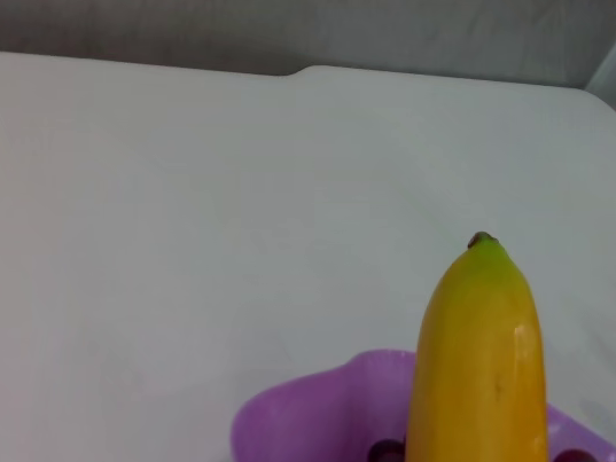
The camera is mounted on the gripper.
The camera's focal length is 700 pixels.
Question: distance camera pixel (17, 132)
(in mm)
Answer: About 421 mm

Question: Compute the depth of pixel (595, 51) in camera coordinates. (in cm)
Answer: About 81 cm

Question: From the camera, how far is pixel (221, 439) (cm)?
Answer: About 32 cm

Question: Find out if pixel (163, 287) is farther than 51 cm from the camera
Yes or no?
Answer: No

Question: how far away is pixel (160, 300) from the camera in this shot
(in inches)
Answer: About 14 in

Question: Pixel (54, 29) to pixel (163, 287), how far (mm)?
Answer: About 273 mm

